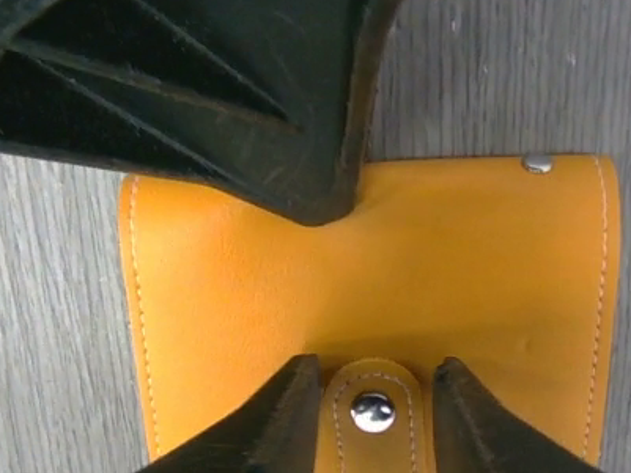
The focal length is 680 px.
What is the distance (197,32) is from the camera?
94mm

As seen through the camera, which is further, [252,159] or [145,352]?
[145,352]

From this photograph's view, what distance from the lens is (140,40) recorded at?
9.0cm

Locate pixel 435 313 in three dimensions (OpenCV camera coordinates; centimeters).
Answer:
(2.6, 1.7, 14.5)

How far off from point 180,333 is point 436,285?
0.185ft

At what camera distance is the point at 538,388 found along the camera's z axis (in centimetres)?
14.6

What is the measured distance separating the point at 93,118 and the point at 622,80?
109mm

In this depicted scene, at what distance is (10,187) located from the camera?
16.2 cm

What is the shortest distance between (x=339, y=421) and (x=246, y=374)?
2.3cm

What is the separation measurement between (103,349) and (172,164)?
70 mm

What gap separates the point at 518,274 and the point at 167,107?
0.257ft

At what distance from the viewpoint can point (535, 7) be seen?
5.69 inches

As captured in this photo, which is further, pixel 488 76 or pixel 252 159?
pixel 488 76

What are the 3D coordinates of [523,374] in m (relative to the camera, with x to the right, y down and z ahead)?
(0.046, 0.031, 0.145)

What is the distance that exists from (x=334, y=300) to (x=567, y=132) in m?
0.06

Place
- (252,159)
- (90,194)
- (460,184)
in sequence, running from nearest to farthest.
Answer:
1. (252,159)
2. (460,184)
3. (90,194)

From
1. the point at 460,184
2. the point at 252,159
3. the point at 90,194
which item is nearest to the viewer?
the point at 252,159

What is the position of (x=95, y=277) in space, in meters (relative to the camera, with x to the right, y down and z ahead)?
(-0.051, 0.010, 0.165)

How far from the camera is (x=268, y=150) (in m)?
0.12

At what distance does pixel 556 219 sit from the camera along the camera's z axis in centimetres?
13.9

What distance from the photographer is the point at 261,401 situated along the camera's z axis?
0.11 metres

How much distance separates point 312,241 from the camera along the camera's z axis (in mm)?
144

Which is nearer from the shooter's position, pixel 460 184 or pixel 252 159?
pixel 252 159
